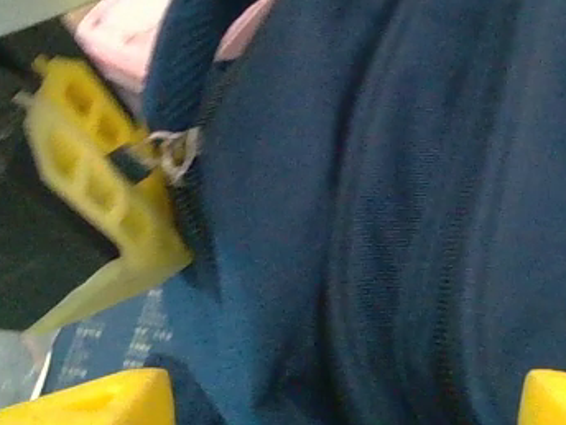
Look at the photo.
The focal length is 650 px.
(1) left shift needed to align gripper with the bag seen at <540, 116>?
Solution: nope
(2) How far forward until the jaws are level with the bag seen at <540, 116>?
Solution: Close to 10.2 centimeters.
